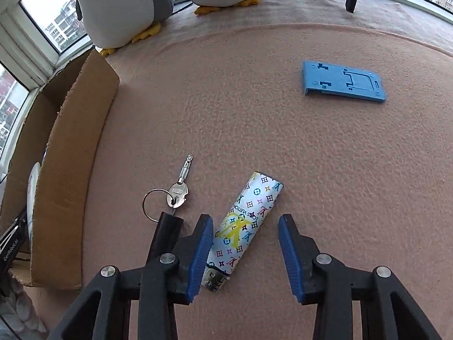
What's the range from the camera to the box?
The box sits about 15.7 centimetres away.
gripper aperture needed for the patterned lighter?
Roughly 2.0 centimetres.
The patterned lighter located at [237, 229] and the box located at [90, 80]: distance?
That's roughly 21.0 centimetres.
